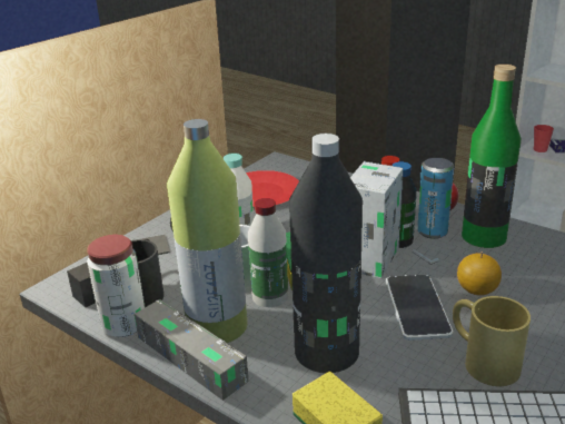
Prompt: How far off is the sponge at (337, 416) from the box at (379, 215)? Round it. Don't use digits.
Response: Thirty-four centimetres

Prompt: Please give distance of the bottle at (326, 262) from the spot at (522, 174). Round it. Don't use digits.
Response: Two hundred fourteen centimetres

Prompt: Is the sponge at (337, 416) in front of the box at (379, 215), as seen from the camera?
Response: Yes

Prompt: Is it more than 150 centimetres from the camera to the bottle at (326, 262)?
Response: No

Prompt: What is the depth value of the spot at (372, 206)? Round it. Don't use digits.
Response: Ninety-seven centimetres

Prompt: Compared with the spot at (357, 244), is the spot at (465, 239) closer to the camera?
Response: No

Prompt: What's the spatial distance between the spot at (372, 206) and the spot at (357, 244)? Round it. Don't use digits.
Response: Twenty-one centimetres

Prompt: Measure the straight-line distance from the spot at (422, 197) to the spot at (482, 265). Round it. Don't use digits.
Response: Nineteen centimetres

